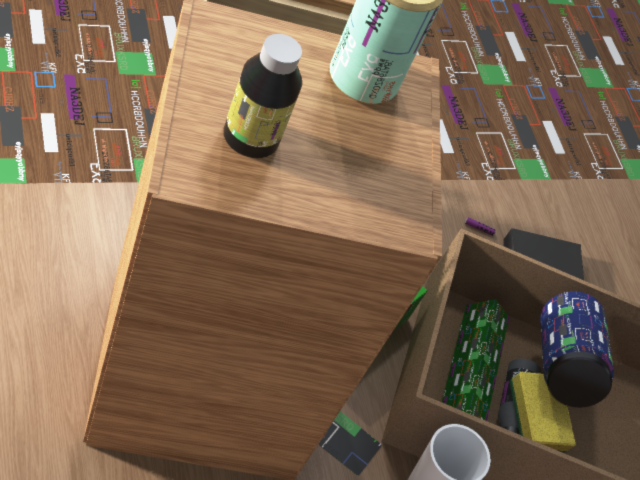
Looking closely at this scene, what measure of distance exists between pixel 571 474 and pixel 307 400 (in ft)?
1.162

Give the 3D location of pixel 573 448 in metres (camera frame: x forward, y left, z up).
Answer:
(1.392, -0.321, -0.264)

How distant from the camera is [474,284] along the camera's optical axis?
1458 mm

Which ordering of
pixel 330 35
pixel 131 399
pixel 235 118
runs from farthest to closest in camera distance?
pixel 131 399 → pixel 330 35 → pixel 235 118

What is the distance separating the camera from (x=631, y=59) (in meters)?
3.158

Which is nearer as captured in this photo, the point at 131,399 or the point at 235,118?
the point at 235,118

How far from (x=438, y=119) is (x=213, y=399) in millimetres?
366

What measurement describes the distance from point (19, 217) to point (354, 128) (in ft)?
1.877

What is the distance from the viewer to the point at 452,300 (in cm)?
147.4

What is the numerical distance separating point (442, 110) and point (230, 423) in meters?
1.789

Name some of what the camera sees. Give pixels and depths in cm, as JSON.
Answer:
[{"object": "card", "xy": [349, 444], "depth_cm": 130.8}, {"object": "bottle", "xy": [264, 98], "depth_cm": 85.1}]

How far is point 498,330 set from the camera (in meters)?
1.408

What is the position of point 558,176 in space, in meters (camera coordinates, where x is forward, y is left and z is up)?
(2.798, -0.607, 0.162)

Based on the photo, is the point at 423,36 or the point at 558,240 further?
the point at 558,240

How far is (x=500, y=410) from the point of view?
136.6 cm

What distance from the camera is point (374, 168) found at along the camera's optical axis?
939 mm

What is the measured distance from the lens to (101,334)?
4.265 ft

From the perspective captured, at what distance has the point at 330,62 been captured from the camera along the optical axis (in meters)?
0.999
